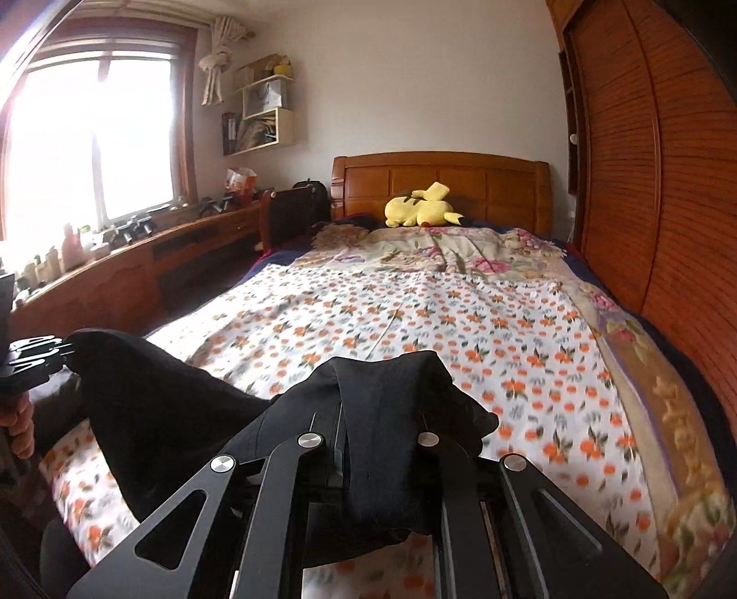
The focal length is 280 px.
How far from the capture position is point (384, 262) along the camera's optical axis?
4.057 ft

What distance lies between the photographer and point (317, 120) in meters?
1.769

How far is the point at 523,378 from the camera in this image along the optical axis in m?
0.482

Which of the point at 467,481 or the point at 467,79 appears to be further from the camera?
the point at 467,79

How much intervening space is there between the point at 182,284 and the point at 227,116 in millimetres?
1488

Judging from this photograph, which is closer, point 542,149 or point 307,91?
point 542,149

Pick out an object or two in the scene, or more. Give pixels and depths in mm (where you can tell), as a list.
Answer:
- floral quilt (437, 249): 1343 mm
- long wooden tabletop (138, 244): 1010 mm
- bright window (92, 138)
- yellow plush toy (421, 212): 1571 mm
- wooden headboard (460, 177): 1603 mm

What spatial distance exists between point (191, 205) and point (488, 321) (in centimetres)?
200.4

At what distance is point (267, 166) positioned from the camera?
6.694 feet

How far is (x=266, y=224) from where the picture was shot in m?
1.290

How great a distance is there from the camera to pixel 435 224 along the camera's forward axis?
5.069ft

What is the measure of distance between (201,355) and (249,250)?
1322 millimetres

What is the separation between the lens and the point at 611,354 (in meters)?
0.436

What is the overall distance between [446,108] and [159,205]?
2075 mm

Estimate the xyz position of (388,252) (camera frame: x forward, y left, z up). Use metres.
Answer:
(1.371, -0.091, 0.296)

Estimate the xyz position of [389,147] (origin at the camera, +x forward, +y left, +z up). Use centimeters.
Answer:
(173.2, -14.1, 114.8)

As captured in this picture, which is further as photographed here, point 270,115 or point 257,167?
point 257,167

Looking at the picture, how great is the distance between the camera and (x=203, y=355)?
59.0 cm
